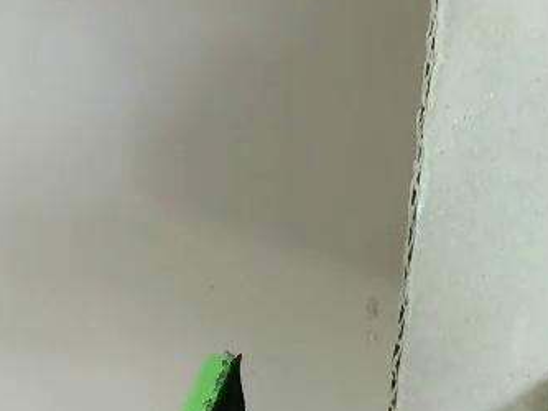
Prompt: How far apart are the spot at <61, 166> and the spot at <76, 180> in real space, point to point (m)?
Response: I get 0.008 metres.

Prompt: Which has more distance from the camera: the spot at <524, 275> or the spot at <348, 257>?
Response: The farther one is the spot at <348, 257>.

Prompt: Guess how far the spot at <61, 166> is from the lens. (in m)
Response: Roughly 0.238 metres.

